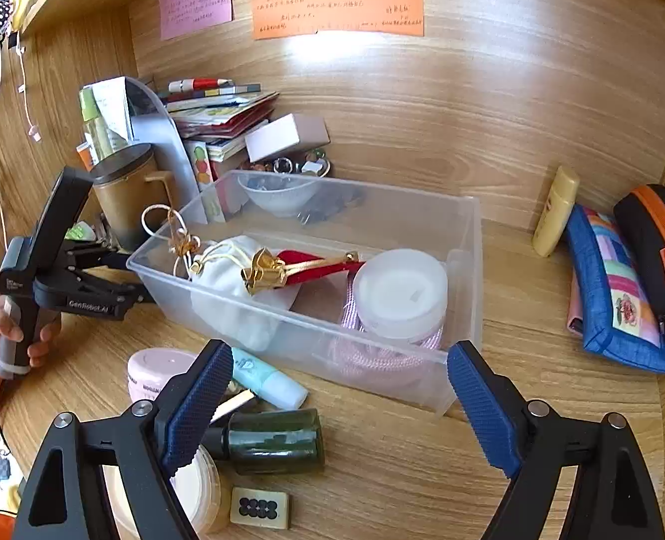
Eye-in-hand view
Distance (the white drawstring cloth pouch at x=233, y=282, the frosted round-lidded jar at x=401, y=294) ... 124 mm
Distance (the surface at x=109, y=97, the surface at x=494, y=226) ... 465 mm
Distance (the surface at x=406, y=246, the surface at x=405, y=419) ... 161 mm
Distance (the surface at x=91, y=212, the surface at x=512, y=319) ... 562 mm
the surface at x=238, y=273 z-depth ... 231 mm
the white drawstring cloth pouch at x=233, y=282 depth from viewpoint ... 227 mm
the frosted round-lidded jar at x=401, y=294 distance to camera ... 200 mm
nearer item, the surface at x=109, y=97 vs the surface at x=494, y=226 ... The surface at x=109, y=97
